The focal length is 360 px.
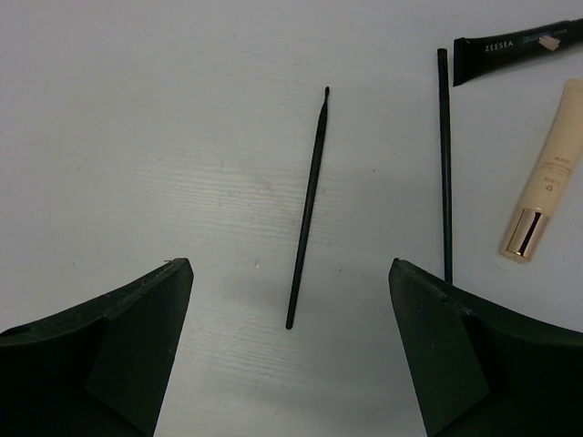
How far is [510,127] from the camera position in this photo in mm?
231

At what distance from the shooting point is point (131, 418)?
3.76 inches

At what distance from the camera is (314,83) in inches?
9.58

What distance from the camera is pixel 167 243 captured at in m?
0.241

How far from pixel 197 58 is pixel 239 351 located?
0.202m

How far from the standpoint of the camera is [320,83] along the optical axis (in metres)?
0.243

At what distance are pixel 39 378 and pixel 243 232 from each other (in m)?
0.178

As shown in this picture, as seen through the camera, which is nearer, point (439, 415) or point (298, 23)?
point (439, 415)

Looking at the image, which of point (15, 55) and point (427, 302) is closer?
point (427, 302)

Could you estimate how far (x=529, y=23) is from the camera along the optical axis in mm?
236

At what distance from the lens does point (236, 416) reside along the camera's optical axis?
0.228 m

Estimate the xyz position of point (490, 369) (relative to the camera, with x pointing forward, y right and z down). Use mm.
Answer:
(72, 41, 31)

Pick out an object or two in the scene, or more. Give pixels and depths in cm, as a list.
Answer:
- thin black brush [308, 206]: 23.5 cm
- table [137, 109]: 25.1 cm

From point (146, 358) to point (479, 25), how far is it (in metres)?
0.276

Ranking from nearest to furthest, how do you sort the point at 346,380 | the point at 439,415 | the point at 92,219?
the point at 439,415, the point at 346,380, the point at 92,219

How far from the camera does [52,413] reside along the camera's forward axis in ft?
0.219

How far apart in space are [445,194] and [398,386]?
125 mm

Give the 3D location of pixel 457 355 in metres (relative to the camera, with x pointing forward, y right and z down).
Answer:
(0.087, 0.041, 0.034)
